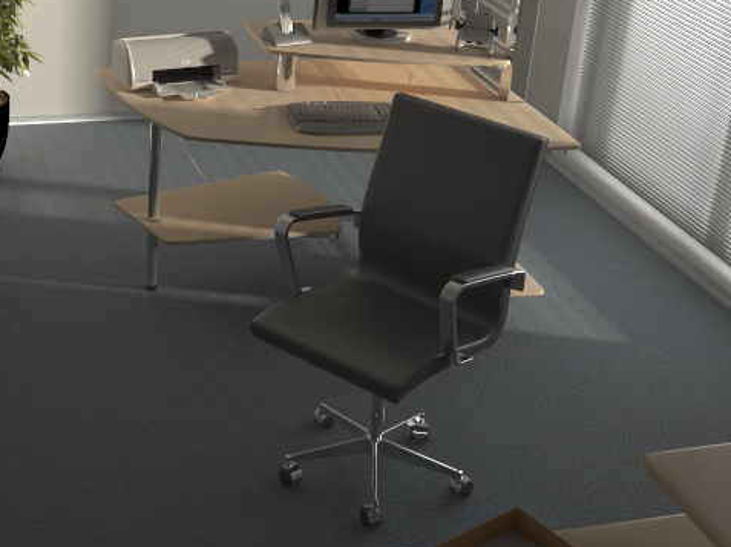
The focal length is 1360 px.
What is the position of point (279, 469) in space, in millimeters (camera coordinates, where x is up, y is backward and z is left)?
(-564, -3991, 251)

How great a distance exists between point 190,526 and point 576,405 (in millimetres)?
1420

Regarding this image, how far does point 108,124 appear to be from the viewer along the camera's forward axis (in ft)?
20.8

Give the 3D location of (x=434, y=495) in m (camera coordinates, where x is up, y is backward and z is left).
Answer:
(-0.64, -4.04, -0.19)

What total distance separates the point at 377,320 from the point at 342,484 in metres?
0.54

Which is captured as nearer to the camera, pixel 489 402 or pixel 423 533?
pixel 423 533

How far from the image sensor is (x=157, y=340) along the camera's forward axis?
463cm

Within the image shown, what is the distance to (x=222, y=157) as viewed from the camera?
612cm

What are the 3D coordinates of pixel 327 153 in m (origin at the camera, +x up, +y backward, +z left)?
(0.55, -6.26, 0.18)

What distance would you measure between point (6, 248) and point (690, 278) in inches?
104

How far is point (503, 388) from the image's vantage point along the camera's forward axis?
4.60 m

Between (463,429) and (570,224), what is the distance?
67.3 inches

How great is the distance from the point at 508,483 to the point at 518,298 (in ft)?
3.88

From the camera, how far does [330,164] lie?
20.2 ft

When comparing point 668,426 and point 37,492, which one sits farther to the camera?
point 668,426

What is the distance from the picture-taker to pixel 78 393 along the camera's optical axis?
169 inches

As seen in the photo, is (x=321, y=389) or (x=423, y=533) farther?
(x=321, y=389)

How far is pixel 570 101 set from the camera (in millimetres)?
6327

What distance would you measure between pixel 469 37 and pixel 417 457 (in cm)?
161

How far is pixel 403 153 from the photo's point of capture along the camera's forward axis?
395 cm

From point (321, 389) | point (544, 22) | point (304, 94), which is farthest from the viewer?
point (544, 22)

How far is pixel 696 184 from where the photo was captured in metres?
5.52

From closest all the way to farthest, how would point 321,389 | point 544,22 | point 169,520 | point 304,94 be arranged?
point 169,520, point 321,389, point 304,94, point 544,22
